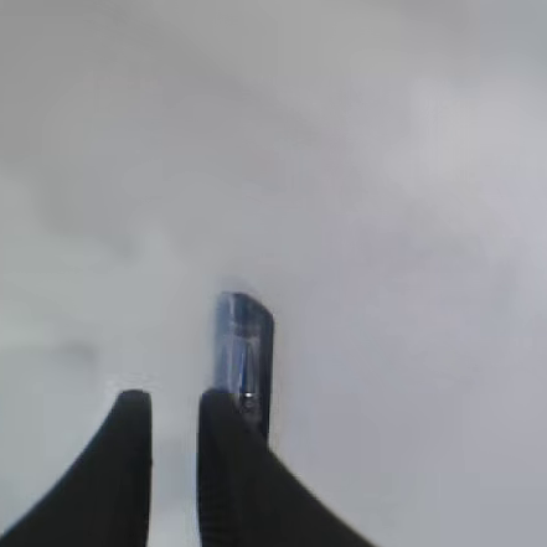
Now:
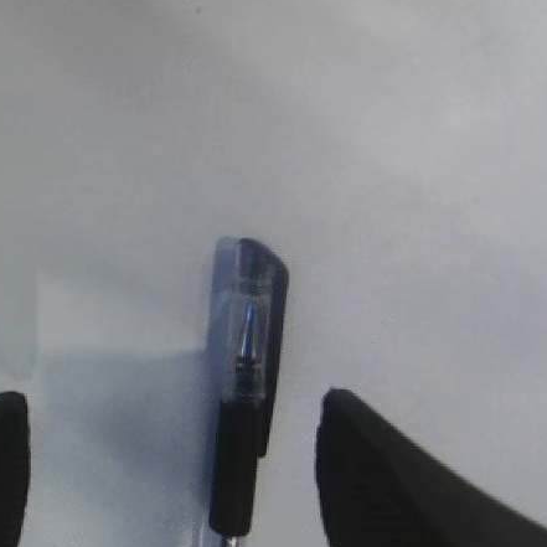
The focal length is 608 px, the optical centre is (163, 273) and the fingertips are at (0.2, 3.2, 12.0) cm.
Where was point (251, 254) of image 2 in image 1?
[241, 305]
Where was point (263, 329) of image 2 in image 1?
[255, 365]
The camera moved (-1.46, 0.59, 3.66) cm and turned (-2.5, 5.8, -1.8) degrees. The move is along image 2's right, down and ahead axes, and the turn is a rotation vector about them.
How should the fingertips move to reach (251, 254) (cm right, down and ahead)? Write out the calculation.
Same point in image 1: (241, 305)
Lens distortion: small
With the camera's turn undone = (241, 305) rotated by (2.5, -5.8, 1.8) degrees = (178, 280)
Parallax in x = 178 - 251 = -73 px
Pixels from centre = 178 - 163 = 15 px
Depth = (focal length * move right - pixels from centre * move ahead) / parallax = (608 * (-1.46) - 15 * 3.66) / (-73) = (-887.68 - 54.9) / (-73) = -942.58 / (-73) = 12.9 cm
Right of the camera = (x - centre x) * depth / focal length = (251 - 163) * 12.9 / 608 = 1.9 cm
Down from the camera = (y - centre y) * depth / focal length = (254 - 273) * 12.9 / 608 = -0.4 cm
Offset = (right, down, depth) - fingertips = (1.9, -0.4, 12.9) - (0.2, 3.2, 12.0) = (1.7, -3.6, 0.9) cm
Between the fingers? no
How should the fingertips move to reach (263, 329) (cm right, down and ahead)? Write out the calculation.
Same point in image 1: (255, 365)
Lens distortion: small
With the camera's turn undone = (255, 365) rotated by (2.5, -5.8, 1.8) degrees = (190, 339)
Parallax in x = 190 - 263 = -73 px
Pixels from centre = 190 - 163 = 27 px
Depth = (focal length * move right - pixels from centre * move ahead) / parallax = (608 * (-1.46) - 27 * 3.66) / (-73) = (-887.68 - 98.82) / (-73) = -986.5 / (-73) = 13.5 cm
Right of the camera = (x - centre x) * depth / focal length = (263 - 163) * 13.5 / 608 = 2.2 cm
Down from the camera = (y - centre y) * depth / focal length = (329 - 273) * 13.5 / 608 = 1.2 cm
Offset = (right, down, depth) - fingertips = (2.2, 1.2, 13.5) - (0.2, 3.2, 12.0) = (2.0, -2.0, 1.5) cm
Between the fingers? no
